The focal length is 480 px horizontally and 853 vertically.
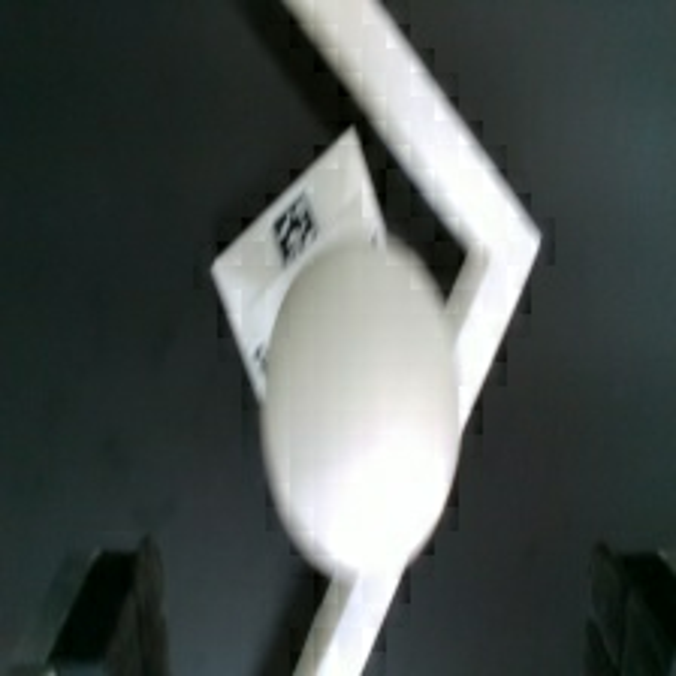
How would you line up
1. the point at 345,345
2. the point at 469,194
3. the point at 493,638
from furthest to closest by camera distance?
the point at 493,638
the point at 469,194
the point at 345,345

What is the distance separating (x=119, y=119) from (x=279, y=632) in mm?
181

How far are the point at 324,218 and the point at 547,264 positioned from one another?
0.449ft

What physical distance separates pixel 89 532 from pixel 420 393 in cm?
21.2

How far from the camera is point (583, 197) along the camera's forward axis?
0.28 meters

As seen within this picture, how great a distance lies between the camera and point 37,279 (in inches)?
9.64

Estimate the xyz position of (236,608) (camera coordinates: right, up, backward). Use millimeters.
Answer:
(-61, -89, -275)

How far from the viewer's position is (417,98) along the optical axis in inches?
9.19

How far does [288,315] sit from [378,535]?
44mm

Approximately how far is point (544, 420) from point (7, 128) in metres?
0.31

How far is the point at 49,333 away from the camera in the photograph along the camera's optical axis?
0.25 m

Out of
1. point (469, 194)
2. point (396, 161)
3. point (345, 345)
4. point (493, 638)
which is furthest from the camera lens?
point (493, 638)

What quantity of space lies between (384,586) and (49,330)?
0.19 meters

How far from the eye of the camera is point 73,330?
25.0 centimetres

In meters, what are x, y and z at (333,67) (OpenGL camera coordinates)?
(-0.005, 0.080, -0.255)

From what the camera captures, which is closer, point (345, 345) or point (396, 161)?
point (345, 345)

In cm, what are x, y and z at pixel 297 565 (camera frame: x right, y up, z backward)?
(-2.7, -7.6, -27.7)

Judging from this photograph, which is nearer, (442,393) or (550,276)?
(442,393)

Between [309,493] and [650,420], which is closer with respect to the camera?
[309,493]

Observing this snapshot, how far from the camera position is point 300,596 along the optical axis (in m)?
0.28

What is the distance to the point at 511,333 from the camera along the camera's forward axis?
284 mm

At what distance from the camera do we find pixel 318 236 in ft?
0.80

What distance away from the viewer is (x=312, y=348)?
13.4cm
